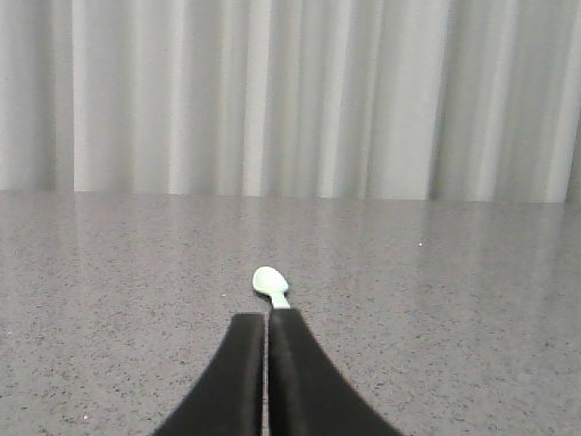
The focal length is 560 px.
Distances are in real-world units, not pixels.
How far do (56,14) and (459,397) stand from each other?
765 mm

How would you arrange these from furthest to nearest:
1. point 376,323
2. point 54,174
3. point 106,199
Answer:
point 54,174
point 106,199
point 376,323

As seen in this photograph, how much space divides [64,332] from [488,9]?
779 mm

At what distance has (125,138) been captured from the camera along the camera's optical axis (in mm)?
878

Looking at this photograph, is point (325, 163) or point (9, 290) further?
point (325, 163)

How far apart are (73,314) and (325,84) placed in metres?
0.562

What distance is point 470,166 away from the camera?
0.949 meters

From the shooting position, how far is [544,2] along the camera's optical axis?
0.903 metres

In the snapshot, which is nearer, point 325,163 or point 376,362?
point 376,362

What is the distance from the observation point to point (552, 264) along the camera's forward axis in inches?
25.47

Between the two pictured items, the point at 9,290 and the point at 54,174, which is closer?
the point at 9,290

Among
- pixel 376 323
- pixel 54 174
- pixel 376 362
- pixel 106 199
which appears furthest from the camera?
pixel 54 174

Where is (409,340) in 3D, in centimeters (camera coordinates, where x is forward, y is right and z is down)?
(44.7, 9.3, 9.5)

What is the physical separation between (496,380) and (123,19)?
710 millimetres

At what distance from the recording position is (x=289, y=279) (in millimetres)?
551

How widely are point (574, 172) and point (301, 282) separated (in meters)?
0.669

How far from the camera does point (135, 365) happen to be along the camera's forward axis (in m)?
0.382

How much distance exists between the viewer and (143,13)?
834mm

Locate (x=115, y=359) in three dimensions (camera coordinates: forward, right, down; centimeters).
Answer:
(39.0, -12.2, 9.8)

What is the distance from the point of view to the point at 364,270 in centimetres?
59.0

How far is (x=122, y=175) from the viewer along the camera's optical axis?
88.8 centimetres

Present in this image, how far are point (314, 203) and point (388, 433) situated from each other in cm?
79.0

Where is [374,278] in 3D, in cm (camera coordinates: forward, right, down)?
(57.0, 8.4, 6.0)
